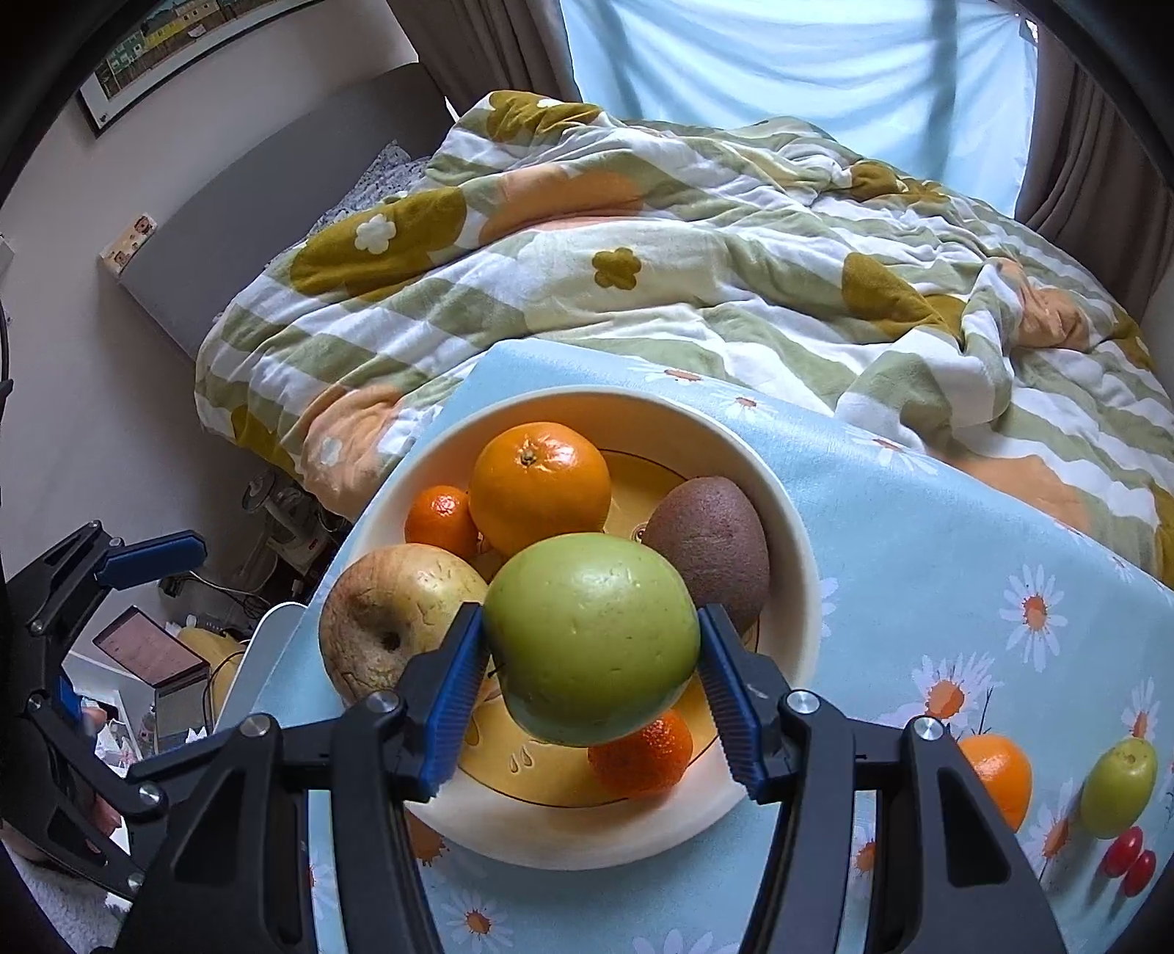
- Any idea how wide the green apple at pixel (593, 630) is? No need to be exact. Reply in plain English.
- The breadth of the green apple at pixel (593, 630) is about 5 cm.
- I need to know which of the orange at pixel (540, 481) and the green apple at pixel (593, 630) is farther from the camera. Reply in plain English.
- As for the orange at pixel (540, 481) and the green apple at pixel (593, 630), the farther away is the orange.
